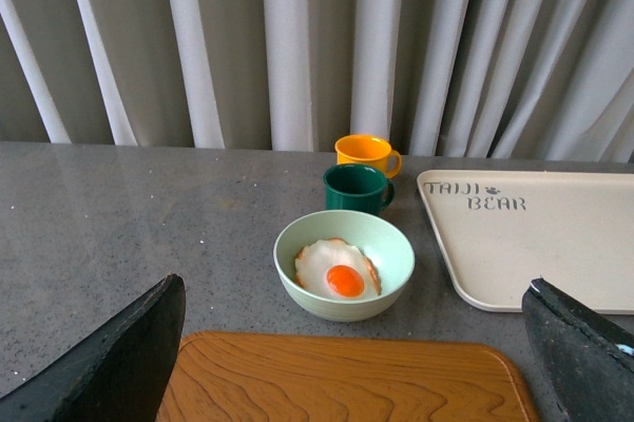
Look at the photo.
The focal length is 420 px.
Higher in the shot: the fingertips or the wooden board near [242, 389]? The fingertips.
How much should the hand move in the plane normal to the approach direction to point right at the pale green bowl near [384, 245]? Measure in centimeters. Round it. Right 7 cm, down 19 cm.
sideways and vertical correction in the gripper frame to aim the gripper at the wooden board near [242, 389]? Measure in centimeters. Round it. Left 6 cm, down 22 cm.
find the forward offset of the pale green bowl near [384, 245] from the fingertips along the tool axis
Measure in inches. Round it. 11 in.
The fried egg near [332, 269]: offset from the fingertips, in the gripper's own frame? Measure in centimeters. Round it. Right 1 cm, down 19 cm, forward 25 cm.
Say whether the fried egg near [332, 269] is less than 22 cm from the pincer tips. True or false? False.
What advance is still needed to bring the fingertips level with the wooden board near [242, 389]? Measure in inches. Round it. 5 in.
